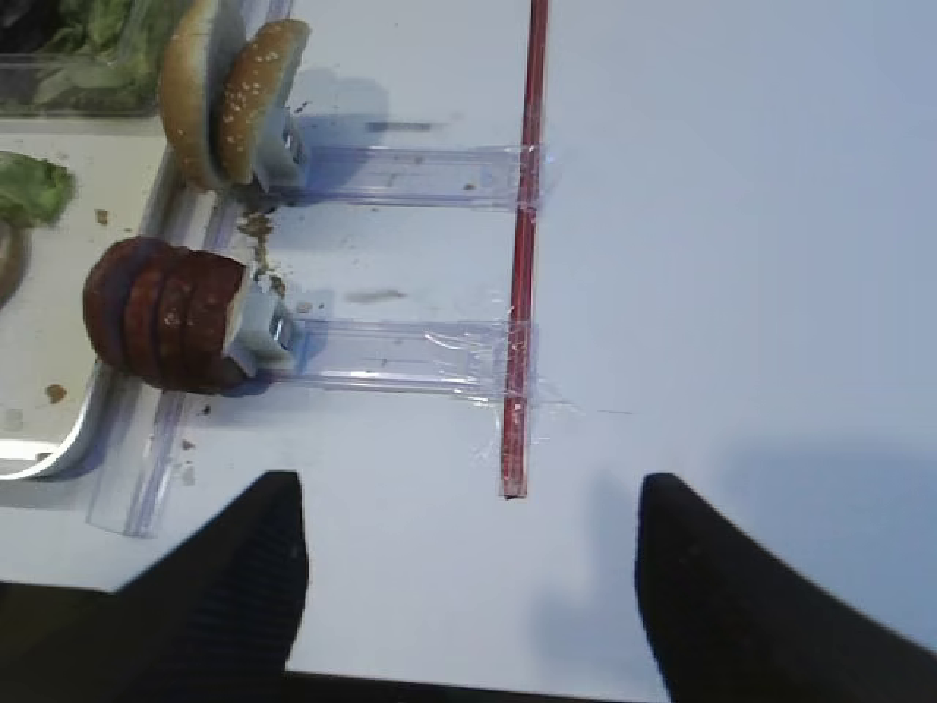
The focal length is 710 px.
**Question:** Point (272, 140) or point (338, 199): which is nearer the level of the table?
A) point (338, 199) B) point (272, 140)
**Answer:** A

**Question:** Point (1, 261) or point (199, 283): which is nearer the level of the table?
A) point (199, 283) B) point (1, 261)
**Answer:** B

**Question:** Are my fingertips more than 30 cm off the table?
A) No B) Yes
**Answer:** A

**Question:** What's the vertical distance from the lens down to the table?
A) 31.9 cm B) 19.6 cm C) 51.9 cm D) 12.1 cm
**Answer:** A

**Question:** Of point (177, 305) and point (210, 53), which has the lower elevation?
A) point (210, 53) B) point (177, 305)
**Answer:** B

